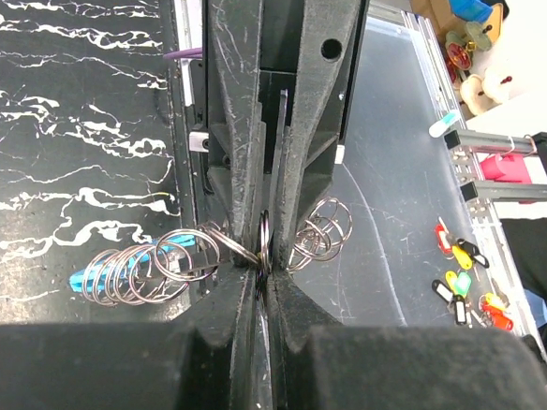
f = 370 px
Comparing the spot at (225,38) and the spot at (155,330), the more distant object is the spot at (225,38).
The z-distance from the camera to the spot at (74,34) is 45 centimetres.
The spot at (367,304) appears at a camera distance of 51 centimetres.
Of the spot at (70,114) and the spot at (266,20), the more distant from the viewpoint is the spot at (70,114).
The depth of the spot at (483,38) is 215 centimetres.
A string stretched from the spot at (266,20) to the spot at (225,38) would measure 3 centimetres.
